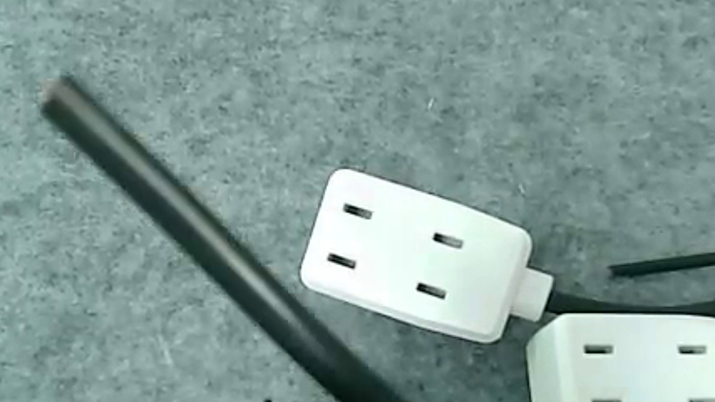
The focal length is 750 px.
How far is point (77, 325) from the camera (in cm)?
19.0
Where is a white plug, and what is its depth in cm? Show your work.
Pixel: (401, 252)
Opposite edges: (316, 224), (546, 301)
Size in the image = √((546 - 316)² + (301 - 224)²) = 243 px
Physical size ≈ 5.6 cm
Distance = focal length × physical size / size in the image = 750 × 5.6 / 243 = 17.3 cm
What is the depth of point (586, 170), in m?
0.209
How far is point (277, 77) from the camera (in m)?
0.222
